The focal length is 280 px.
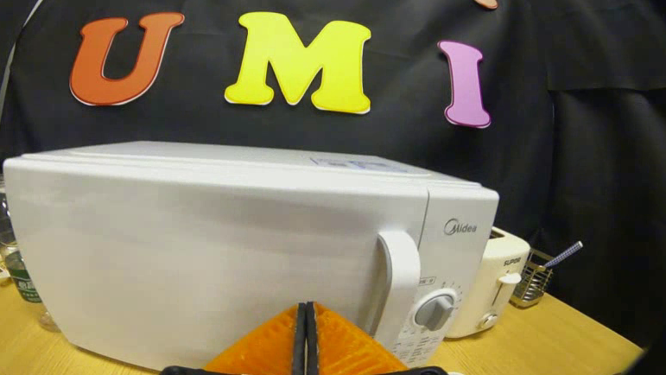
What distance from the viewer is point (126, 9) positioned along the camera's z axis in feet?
1.362

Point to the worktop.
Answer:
(23, 371)

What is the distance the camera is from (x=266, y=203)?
14.6 cm

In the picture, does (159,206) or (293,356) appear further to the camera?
(159,206)

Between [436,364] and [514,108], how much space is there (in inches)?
31.03

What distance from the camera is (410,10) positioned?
2.021 ft

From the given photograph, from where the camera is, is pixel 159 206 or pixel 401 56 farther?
pixel 401 56

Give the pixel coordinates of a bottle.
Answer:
(15, 274)

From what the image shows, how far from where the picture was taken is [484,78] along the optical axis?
655 mm

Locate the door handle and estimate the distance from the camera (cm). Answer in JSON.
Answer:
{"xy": [399, 283], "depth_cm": 14.1}

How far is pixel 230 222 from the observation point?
0.144 metres

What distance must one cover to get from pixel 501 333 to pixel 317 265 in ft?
1.153

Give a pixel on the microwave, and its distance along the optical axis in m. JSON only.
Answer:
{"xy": [213, 258], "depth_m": 0.146}

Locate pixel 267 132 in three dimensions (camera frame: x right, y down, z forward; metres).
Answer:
(-0.146, -0.140, 0.594)

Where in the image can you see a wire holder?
(531, 285)

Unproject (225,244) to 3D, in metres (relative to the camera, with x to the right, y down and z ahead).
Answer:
(-0.060, 0.037, 0.146)

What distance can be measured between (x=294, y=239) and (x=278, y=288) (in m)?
0.039

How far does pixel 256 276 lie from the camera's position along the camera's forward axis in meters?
0.153

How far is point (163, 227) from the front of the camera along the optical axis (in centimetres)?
13.6

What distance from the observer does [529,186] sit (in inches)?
27.49

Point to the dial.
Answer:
(434, 311)

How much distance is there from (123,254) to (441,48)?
0.821m

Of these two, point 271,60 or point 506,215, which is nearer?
point 271,60
